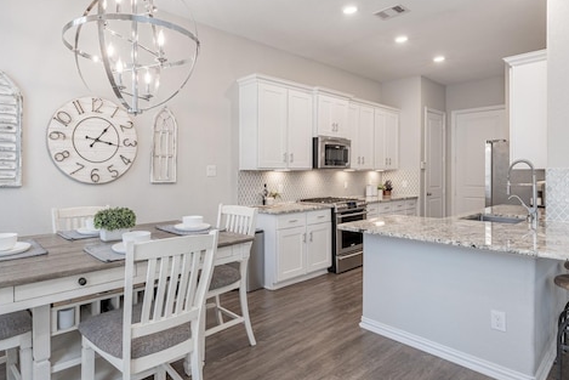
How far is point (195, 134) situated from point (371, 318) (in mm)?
2502

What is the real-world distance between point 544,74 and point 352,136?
2.47 metres

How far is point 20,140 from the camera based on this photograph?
8.73 feet

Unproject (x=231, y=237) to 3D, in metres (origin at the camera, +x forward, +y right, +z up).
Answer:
(2.40, -0.36, -0.31)

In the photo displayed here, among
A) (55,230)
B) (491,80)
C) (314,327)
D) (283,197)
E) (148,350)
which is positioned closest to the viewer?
(148,350)

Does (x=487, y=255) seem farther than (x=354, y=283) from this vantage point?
No

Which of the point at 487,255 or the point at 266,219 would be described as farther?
the point at 266,219

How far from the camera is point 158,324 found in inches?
62.2

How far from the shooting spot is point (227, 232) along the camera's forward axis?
101 inches

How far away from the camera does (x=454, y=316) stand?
104 inches

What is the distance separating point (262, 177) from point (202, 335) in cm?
281

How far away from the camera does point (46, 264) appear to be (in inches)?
64.7

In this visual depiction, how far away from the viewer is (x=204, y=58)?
3.97 metres

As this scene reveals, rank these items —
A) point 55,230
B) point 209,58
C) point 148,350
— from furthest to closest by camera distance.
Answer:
point 209,58, point 55,230, point 148,350

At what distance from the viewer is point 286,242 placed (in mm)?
4158

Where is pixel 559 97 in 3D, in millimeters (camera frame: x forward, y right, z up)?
(3252, 2220, 749)

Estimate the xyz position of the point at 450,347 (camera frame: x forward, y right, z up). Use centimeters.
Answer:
(266, 113, -109)

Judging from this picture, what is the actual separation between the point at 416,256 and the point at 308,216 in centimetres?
177

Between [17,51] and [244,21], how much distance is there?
2.20 m

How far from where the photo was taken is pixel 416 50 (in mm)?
5123

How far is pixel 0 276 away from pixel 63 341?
28.6 inches

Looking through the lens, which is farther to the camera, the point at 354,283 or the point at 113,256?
the point at 354,283

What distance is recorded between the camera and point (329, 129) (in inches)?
201
